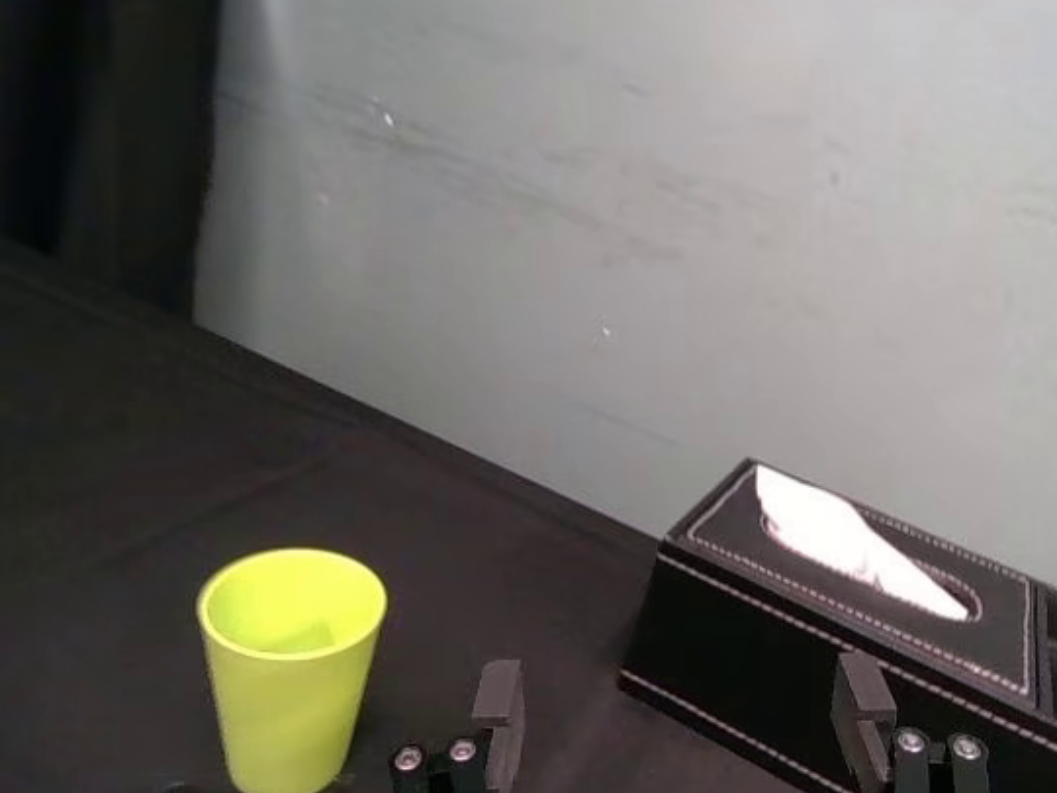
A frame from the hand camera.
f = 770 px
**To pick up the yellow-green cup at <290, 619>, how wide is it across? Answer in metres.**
Approx. 0.054 m

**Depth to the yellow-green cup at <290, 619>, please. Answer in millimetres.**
Approx. 316 mm

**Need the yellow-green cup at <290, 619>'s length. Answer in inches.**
Approx. 3.7 in

